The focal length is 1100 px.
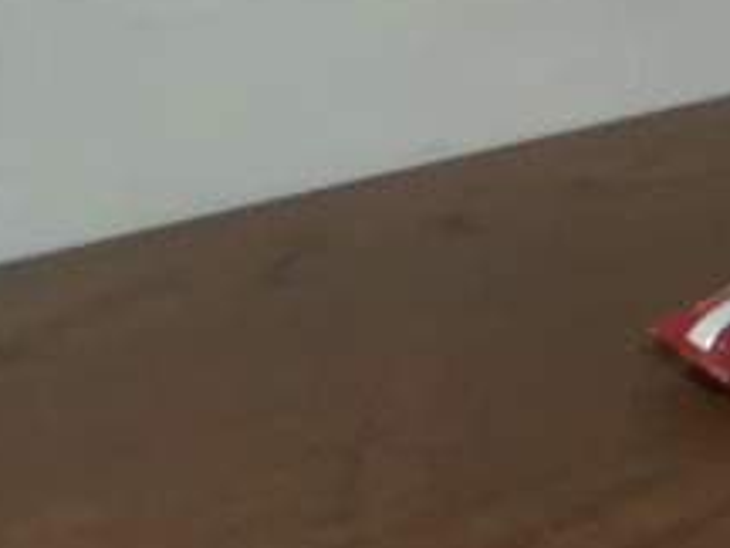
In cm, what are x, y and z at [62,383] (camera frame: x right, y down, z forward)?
(-13.5, 5.0, 49.6)

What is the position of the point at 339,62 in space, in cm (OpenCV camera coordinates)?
(-1.3, -11.4, 60.0)

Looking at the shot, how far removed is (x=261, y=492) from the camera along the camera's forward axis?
396 millimetres

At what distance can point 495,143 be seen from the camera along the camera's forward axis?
63.2cm

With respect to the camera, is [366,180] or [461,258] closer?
[461,258]

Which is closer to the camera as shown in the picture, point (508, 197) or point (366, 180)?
point (508, 197)

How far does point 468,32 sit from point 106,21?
19.1cm

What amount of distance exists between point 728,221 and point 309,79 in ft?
0.776

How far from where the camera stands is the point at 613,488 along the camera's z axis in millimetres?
358

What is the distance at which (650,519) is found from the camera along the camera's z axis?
1.121ft

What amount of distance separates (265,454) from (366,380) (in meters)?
0.055

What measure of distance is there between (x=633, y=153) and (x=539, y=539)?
0.293 metres

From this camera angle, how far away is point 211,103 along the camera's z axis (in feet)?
1.972

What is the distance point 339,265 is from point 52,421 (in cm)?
15.6

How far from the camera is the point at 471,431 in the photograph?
403 millimetres

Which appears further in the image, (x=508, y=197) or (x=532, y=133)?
(x=532, y=133)

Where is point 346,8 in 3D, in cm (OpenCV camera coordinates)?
(-0.9, -14.0, 58.7)

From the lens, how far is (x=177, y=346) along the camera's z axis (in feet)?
1.649

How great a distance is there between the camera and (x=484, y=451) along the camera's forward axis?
391 millimetres

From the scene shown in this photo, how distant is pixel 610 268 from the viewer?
484mm

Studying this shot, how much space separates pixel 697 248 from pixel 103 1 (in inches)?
12.65
